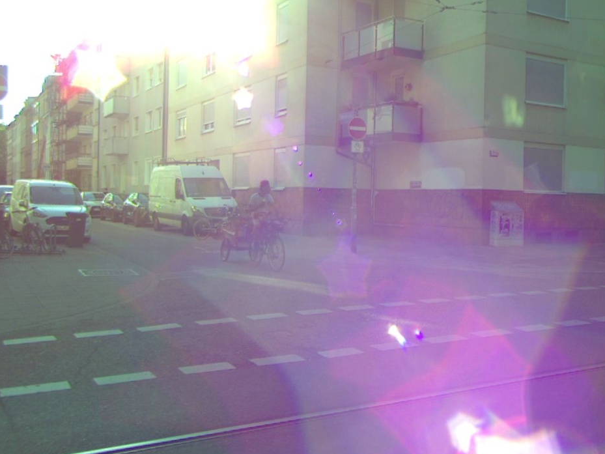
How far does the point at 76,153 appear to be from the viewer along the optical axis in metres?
58.6

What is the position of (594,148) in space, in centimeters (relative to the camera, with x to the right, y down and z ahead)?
(1013, -260, 2178)

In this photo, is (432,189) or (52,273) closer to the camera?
(52,273)

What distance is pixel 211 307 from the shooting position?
28.5 ft

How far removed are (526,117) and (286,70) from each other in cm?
900

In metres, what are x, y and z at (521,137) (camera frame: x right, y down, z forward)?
(7.07, -2.79, 20.25)

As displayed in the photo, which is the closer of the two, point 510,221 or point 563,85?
point 510,221

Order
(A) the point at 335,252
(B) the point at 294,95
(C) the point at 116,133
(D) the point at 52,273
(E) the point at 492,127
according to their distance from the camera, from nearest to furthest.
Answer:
(D) the point at 52,273 < (A) the point at 335,252 < (E) the point at 492,127 < (B) the point at 294,95 < (C) the point at 116,133

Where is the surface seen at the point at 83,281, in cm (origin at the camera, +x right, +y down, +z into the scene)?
(-368, 87, 1102)

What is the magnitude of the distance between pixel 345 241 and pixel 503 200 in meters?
5.10

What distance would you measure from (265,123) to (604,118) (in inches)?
500

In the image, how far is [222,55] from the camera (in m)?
29.9

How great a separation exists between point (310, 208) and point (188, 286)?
13.0 metres

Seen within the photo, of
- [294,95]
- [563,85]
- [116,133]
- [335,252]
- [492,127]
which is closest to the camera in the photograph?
[335,252]

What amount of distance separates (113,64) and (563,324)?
43.1m

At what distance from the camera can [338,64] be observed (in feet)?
77.5

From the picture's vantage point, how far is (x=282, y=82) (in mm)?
24553

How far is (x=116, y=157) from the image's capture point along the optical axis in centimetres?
4878

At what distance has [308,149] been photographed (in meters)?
23.3

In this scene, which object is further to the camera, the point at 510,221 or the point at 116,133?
the point at 116,133

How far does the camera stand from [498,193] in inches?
776

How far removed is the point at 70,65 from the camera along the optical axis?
2362 inches

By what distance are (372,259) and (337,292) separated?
5390mm
